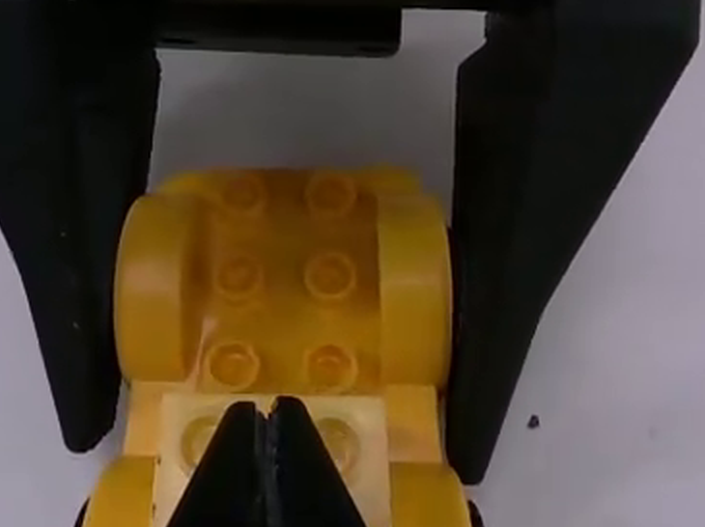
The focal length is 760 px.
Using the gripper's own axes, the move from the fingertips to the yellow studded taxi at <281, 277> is 0 cm to the right, 0 cm up and 3 cm forward.
